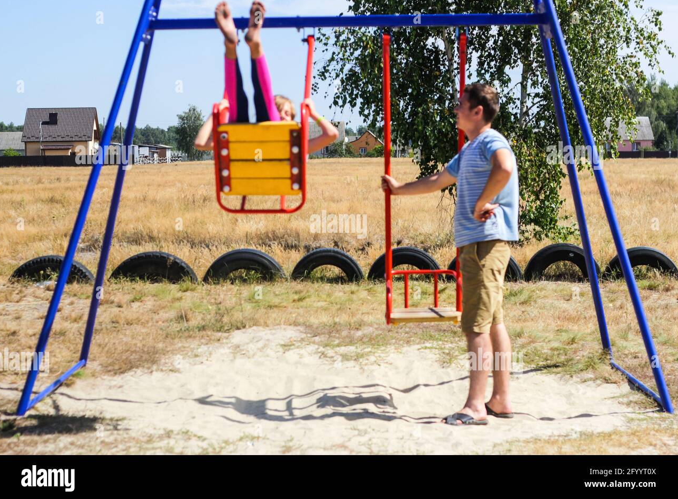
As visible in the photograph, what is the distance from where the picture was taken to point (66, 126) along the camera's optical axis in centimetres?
7922

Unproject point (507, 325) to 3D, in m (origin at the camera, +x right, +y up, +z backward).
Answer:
(1.66, -0.74, -6.77)

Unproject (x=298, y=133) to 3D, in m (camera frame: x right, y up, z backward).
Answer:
(-0.24, 0.68, -4.06)

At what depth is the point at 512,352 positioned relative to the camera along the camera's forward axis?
19.4 ft

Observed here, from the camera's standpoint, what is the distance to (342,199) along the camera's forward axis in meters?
18.5

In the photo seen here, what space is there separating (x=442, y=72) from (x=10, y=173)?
114 feet

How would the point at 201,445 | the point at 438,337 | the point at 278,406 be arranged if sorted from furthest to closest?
the point at 438,337 > the point at 278,406 > the point at 201,445

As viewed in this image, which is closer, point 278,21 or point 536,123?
point 278,21

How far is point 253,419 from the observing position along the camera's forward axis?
4.50 meters

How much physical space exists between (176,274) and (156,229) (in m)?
4.60

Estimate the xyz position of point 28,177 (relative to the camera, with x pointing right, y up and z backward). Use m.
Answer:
(-14.96, 3.47, -33.27)

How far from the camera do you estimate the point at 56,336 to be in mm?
6405

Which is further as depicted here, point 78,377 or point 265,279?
point 265,279

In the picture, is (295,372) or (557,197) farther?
(557,197)

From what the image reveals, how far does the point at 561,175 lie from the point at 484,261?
6681mm

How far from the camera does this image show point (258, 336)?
21.0ft

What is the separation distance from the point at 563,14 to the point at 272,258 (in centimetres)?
538

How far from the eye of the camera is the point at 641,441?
4.05m

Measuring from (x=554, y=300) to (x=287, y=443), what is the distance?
478cm

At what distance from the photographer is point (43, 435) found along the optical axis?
4.17m

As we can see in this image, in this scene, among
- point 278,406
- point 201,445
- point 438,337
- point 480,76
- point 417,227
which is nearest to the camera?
point 201,445

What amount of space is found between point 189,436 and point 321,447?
0.82m

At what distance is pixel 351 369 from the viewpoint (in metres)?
5.57
